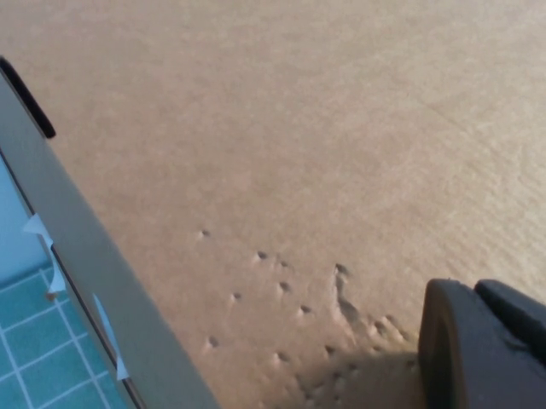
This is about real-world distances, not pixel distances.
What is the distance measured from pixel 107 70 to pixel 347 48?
0.09 m

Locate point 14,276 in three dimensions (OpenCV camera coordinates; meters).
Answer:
(-0.226, 0.059, 0.466)

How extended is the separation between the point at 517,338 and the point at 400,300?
3.8 cm

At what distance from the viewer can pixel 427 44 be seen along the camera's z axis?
0.659 feet

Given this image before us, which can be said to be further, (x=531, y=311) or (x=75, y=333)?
(x=75, y=333)

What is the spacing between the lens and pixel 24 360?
415mm

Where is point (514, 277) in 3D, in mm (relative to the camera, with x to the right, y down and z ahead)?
(63, 17, 133)

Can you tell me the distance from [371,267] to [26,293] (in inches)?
15.91

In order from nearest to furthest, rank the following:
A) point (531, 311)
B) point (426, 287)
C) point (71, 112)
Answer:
point (531, 311) < point (426, 287) < point (71, 112)

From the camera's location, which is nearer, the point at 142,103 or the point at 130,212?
the point at 130,212

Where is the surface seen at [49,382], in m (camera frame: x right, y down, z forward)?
(-0.169, 0.133, 0.404)

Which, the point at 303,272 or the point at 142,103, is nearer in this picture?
the point at 303,272

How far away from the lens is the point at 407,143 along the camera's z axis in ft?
0.53

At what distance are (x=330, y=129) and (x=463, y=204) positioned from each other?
0.05m

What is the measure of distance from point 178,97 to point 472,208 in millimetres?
98

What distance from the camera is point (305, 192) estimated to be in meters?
0.15

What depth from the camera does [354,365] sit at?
0.12m

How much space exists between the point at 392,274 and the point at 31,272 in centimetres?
41.9

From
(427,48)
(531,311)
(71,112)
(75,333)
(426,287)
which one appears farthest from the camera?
(75,333)

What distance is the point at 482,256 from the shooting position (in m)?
0.14

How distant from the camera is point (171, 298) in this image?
0.406ft

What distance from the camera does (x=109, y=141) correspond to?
15.8 cm

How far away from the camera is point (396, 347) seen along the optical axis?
0.12 metres
